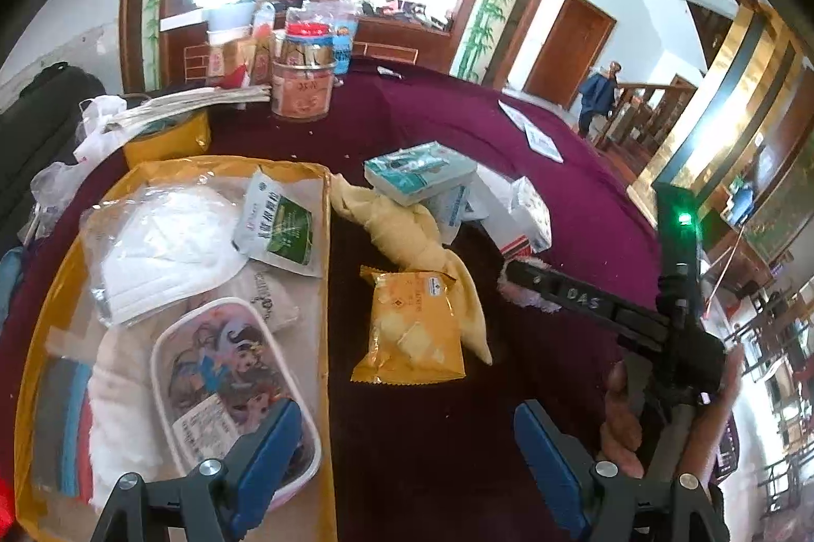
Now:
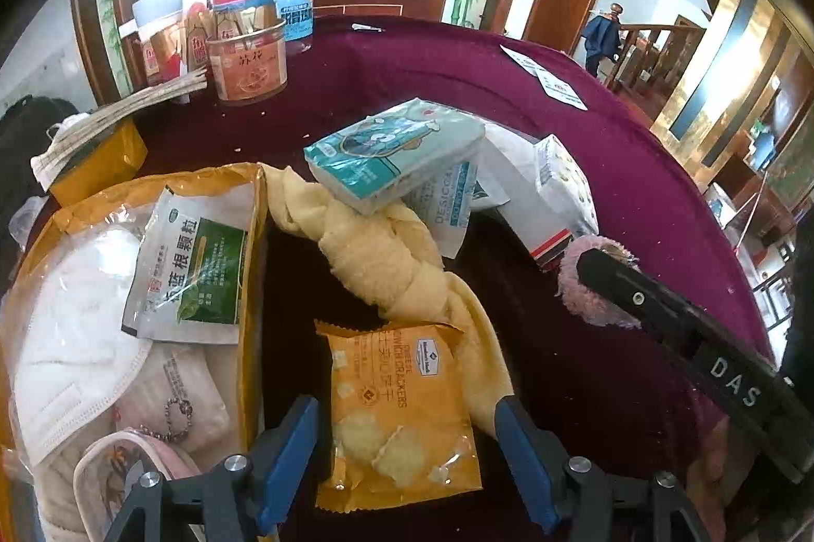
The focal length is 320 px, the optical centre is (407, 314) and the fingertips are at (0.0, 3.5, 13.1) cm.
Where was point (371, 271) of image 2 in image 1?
[400, 239]
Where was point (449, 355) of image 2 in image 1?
[446, 291]
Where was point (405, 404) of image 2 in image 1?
[420, 309]
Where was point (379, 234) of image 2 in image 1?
[407, 219]
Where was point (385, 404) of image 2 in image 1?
[408, 309]
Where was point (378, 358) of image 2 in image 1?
[405, 284]
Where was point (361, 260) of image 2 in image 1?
[395, 232]
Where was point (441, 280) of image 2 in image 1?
[442, 252]
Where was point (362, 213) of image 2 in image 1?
[401, 205]
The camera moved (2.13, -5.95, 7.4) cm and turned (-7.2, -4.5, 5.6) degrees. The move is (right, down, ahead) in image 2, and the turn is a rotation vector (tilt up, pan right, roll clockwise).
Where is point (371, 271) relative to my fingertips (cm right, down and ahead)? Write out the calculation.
Match in image 1: (400, 239)
Lens distortion: small
Corrected for the turn = (400, 239) rotated by (7.2, 4.5, -5.6) degrees = (416, 195)
Parallax in y = 195 - 271 = -76 px
Pixels from centre = 195 - 314 = -119 px
Depth = (focal length * move down - pixels from centre * move ahead) / parallax = (320 * (-5.95) - (-119) * 7.4) / (-76) = (-1904 - (-880.6)) / (-76) = -1023.4 / (-76) = 13.5 cm
Right of the camera = (x - centre x) * depth / focal length = (371 - 407) * 13.5 / 320 = -1.5 cm
Down from the camera = (y - centre y) * depth / focal length = (271 - 314) * 13.5 / 320 = -1.8 cm
Offset = (right, down, depth) - fingertips = (-1.5, -1.8, 13.5) - (0.0, 3.5, 13.1) = (-1.5, -5.3, 0.4) cm
Between the fingers? no
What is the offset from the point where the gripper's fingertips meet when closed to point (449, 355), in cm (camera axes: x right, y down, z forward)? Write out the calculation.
Match in image 1: (446, 291)
Lens distortion: small
Corrected for the turn = (446, 291) rotated by (7.2, 4.5, -5.6) degrees = (468, 244)
Parallax in y = 244 - 355 = -111 px
Pixels from centre = 244 - 314 = -70 px
Depth = (focal length * move down - pixels from centre * move ahead) / parallax = (320 * (-5.95) - (-70) * 7.4) / (-111) = (-1904 - (-518)) / (-111) = -1386 / (-111) = 12.5 cm
Right of the camera = (x - centre x) * depth / focal length = (449 - 407) * 12.5 / 320 = 1.6 cm
Down from the camera = (y - centre y) * depth / focal length = (355 - 314) * 12.5 / 320 = 1.6 cm
Offset = (right, down, depth) - fingertips = (1.6, 1.6, 12.5) - (0.0, 3.5, 13.1) = (1.6, -1.9, -0.6) cm
Between the fingers? no
